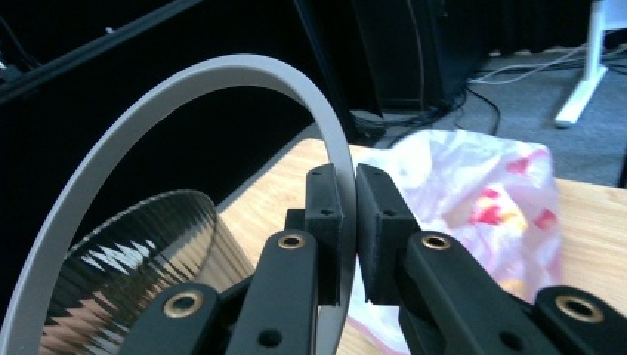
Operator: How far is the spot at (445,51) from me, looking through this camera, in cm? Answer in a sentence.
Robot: Along the camera's viewing axis, the spot at (445,51) is 160.3 centimeters out.
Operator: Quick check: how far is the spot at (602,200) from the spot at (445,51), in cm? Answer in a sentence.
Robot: Between the spot at (602,200) and the spot at (445,51), the distance is 138.3 centimeters.
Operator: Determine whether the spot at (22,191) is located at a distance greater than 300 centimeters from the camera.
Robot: No.
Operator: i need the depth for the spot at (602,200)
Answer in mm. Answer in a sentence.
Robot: The spot at (602,200) has a depth from the camera of 426 millimeters.
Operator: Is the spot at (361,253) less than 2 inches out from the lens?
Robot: No.
